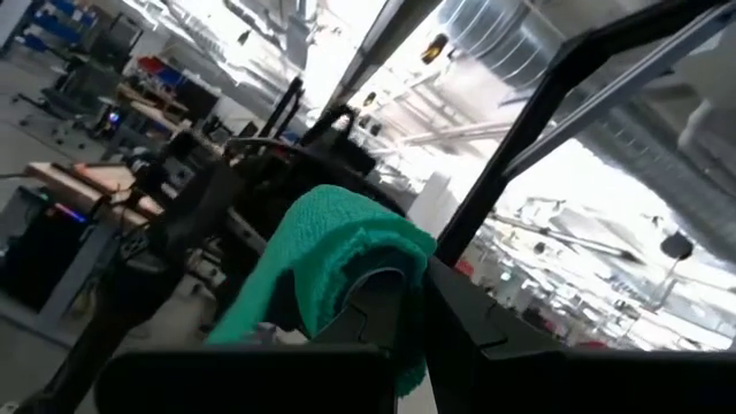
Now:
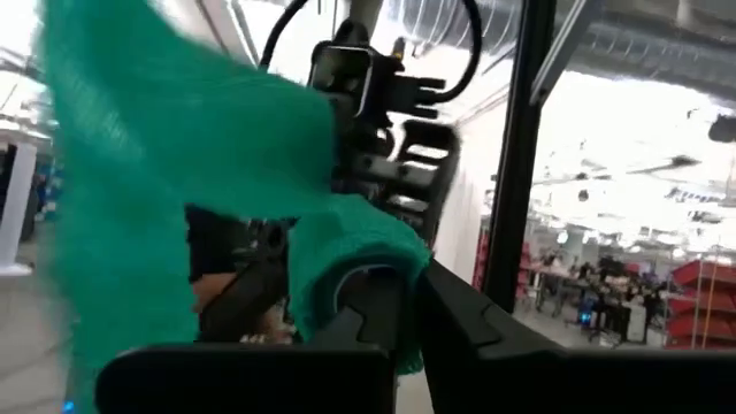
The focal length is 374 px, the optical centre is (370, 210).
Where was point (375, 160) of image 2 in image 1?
moved
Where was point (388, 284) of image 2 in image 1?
on the gripper
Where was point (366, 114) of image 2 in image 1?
moved
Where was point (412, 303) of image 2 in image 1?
on the gripper
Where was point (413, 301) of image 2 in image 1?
on the gripper
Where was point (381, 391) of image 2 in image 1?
on the gripper
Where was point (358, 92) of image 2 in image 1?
moved
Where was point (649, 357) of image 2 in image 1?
on the gripper
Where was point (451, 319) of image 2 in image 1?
on the gripper
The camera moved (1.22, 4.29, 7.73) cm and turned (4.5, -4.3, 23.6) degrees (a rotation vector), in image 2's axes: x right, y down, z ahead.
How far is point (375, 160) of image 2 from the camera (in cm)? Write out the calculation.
Match in image 1: it moved, so can't triangulate
Depth by eye: about 20.2 cm
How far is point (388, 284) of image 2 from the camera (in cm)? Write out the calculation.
Match in image 1: it moves with the camera, so can't triangulate
Depth by eye: about 8.4 cm
